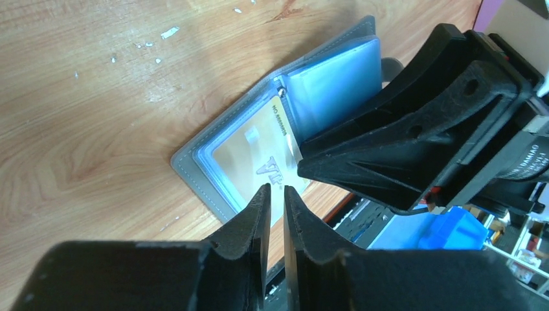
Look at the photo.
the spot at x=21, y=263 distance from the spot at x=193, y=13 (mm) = 131
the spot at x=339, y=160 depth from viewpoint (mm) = 180
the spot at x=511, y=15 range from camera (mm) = 142
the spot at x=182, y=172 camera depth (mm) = 149
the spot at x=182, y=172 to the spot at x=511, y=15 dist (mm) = 189
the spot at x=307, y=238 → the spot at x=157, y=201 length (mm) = 103
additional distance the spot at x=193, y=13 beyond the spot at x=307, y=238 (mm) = 47
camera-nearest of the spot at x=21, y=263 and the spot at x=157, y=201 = spot at x=21, y=263
